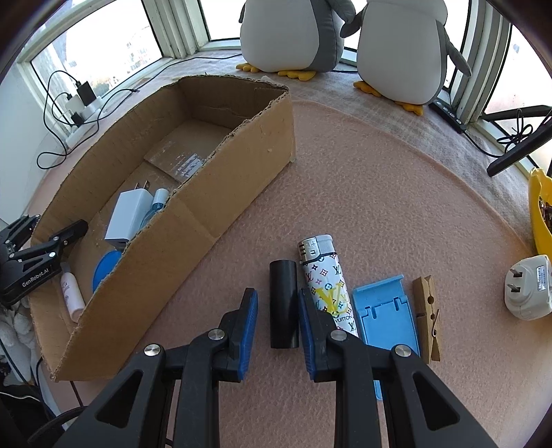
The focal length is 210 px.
Where along the depth axis is the patterned lighter at pixel <328, 286>, counting from the camera, in cm? Format: JSON Answer: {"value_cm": 11.9}
depth of the wooden clothespin at pixel <428, 314>
Answer in cm. Format: JSON Answer: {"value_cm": 10.2}
The blue plastic stand at pixel <386, 314> closer than the white charger at pixel <129, 214>? Format: JSON Answer: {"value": true}
How big is the depth gap between the spot at <109, 172> and the cardboard box at pixel <206, 220>, in cm? Format: JSON Answer: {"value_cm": 5.3}
Estimate the true distance between the white charger at pixel <129, 214> and the patterned lighter at pixel <328, 286>. Answer in cm. Format: JSON Answer: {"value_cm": 15.5}
Compared with the spot at <413, 196>, is the black cylinder at pixel <283, 303> farther from the camera? Format: JSON Answer: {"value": false}
quick q: the spot at <362, 345> farther from cam than the spot at <198, 263>? Format: JSON Answer: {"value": false}
